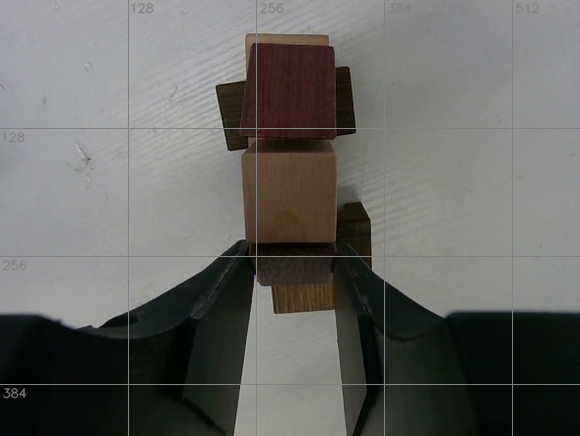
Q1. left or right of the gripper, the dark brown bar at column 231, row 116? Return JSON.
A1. {"answer": "left"}

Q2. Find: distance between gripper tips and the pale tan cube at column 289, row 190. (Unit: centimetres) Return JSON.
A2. {"answer_cm": 3.7}

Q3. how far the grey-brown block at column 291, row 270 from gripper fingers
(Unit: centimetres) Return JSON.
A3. {"answer_cm": 1.2}

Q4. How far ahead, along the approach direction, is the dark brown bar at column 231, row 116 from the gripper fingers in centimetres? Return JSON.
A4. {"answer_cm": 5.7}

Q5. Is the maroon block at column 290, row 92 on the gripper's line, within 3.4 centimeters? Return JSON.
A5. {"answer": false}

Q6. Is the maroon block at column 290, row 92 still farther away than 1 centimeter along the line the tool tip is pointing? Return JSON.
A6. {"answer": true}

